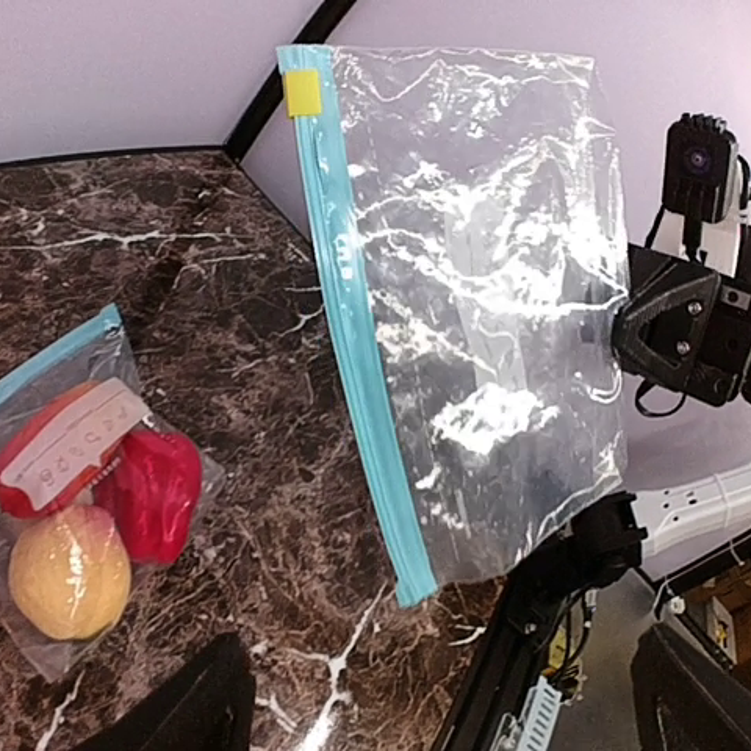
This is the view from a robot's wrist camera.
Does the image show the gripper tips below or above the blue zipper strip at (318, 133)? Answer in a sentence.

In the image, the gripper tips are below the blue zipper strip at (318, 133).

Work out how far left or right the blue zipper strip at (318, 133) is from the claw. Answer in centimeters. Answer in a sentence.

The lateral move that lines the hand up with the blue zipper strip at (318, 133) is 3.6 centimeters left.

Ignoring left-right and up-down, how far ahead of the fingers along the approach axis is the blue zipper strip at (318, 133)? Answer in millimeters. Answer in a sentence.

Along the gripper's pointing direction, the blue zipper strip at (318, 133) lies ahead of the fingertips by 96 millimeters.

